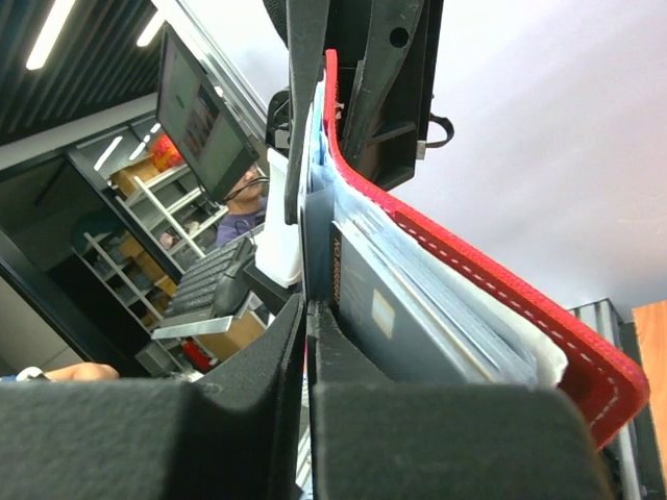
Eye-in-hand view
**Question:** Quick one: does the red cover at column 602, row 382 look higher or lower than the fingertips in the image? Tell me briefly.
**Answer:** In the image, the red cover at column 602, row 382 appears lower than the fingertips.

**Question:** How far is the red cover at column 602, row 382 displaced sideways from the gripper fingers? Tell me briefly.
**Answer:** About 52 millimetres right, I think.

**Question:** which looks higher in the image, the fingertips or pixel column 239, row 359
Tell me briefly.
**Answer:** In the image, the fingertips appear higher than pixel column 239, row 359.

